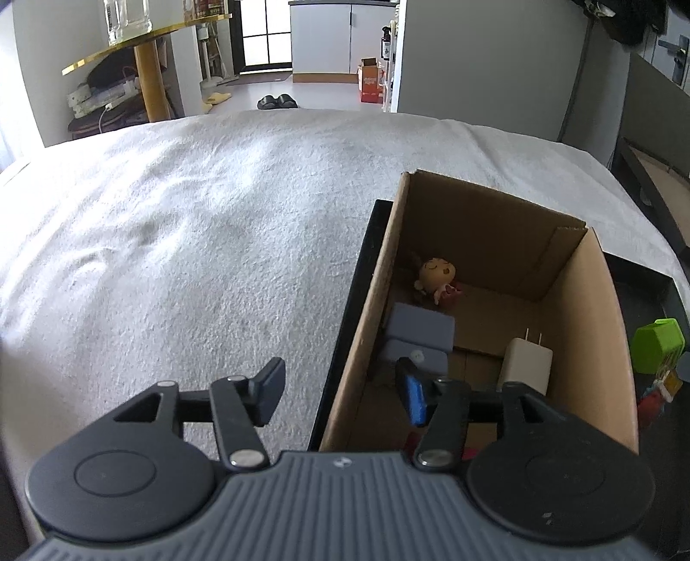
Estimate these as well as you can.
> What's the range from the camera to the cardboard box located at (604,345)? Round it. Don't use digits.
Fourteen centimetres
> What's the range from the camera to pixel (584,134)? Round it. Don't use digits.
One hundred nine centimetres
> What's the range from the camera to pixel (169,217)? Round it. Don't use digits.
Thirty-four centimetres
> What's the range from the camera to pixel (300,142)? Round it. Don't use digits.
Forty-eight centimetres
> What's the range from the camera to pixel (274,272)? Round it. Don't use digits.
Twenty-eight centimetres
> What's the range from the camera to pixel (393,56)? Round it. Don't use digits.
One hundred thirty-one centimetres
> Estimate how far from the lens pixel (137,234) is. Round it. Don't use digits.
Thirty-two centimetres
